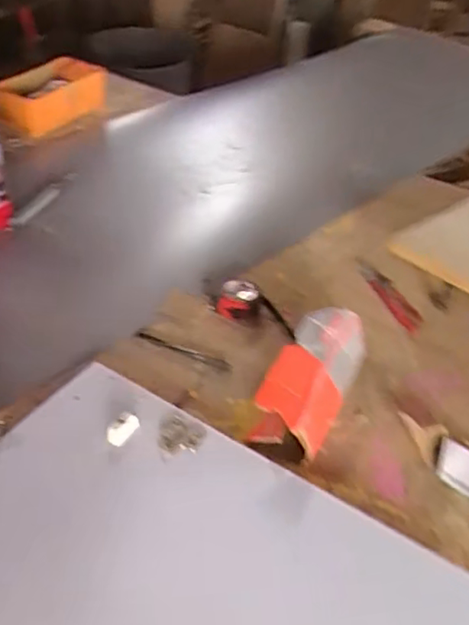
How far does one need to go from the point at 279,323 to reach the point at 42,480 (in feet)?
1.345

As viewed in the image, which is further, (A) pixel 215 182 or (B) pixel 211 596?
(A) pixel 215 182

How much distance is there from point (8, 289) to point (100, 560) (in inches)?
20.73

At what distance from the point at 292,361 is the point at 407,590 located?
26.4 cm

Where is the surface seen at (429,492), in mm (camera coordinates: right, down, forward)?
(220, 203, 698)

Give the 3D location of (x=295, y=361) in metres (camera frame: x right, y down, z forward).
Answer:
(0.072, 0.058, 0.717)

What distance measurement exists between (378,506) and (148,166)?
0.924 metres

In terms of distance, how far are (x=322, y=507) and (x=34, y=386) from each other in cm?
39.2

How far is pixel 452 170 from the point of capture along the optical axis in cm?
225.0

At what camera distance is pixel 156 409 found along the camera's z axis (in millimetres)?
733

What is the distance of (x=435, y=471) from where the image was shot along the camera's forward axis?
71.4 cm

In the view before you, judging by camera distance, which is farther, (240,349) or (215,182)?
(215,182)

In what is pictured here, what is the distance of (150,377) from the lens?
81.4 centimetres

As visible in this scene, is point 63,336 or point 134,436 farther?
point 63,336

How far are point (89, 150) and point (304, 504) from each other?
0.998 meters

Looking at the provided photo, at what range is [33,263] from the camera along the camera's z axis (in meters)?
1.015

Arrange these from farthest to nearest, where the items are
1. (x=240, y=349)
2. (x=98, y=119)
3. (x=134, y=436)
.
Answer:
(x=98, y=119) → (x=240, y=349) → (x=134, y=436)

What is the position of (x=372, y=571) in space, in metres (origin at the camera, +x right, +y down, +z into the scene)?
(0.132, 0.249, 0.591)

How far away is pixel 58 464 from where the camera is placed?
2.218 feet

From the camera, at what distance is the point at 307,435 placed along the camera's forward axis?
0.702 meters

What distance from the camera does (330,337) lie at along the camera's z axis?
762 mm

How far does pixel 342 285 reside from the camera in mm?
991

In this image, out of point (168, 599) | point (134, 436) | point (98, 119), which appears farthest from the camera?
point (98, 119)
